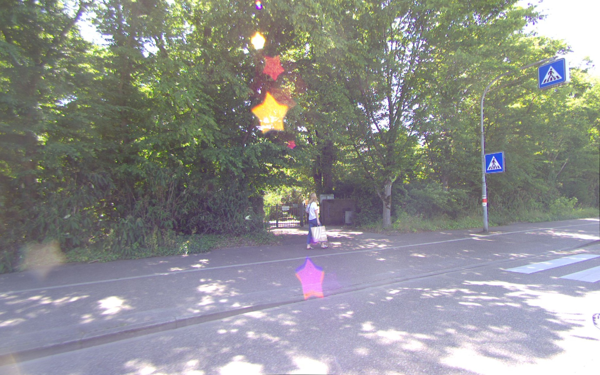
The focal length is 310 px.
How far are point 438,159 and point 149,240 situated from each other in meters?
13.6

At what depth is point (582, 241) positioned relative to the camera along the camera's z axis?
10561mm

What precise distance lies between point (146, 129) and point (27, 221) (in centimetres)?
396

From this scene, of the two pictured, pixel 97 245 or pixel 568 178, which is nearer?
pixel 97 245

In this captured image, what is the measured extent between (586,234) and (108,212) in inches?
653

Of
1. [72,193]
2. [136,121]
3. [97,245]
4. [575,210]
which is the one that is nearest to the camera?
[97,245]

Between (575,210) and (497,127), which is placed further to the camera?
(575,210)

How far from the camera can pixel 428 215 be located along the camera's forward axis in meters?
14.8

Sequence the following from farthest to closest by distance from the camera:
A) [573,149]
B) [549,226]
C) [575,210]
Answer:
[573,149] > [575,210] > [549,226]

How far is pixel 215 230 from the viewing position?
10479 mm

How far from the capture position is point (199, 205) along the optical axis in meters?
10.6

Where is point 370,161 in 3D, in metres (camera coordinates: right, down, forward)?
(3.12, -1.26, 14.10)

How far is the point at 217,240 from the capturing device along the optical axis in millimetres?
8998

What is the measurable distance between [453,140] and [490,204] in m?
5.48

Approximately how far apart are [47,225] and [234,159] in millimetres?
4705

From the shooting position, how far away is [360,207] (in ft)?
48.7

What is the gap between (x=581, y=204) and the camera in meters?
21.5

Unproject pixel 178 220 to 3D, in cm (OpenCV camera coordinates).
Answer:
(-432, 102, 1076)

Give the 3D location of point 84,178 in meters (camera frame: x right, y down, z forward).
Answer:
(-6.02, -0.29, 8.52)

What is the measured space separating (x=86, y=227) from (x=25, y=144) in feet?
7.91

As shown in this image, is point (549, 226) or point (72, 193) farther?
point (549, 226)

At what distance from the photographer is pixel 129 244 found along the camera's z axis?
7.76m

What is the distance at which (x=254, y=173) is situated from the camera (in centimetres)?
1102
